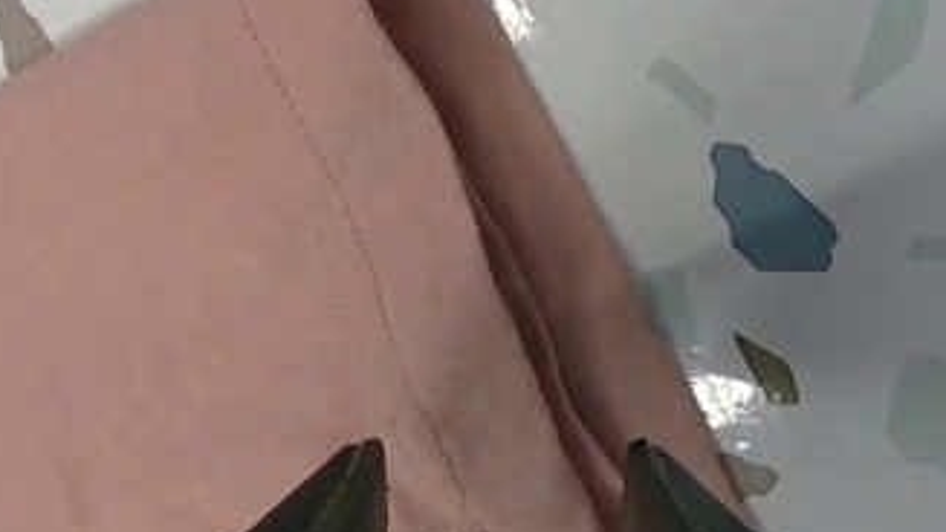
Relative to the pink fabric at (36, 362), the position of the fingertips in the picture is lower.
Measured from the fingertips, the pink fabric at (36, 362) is 103 mm away.
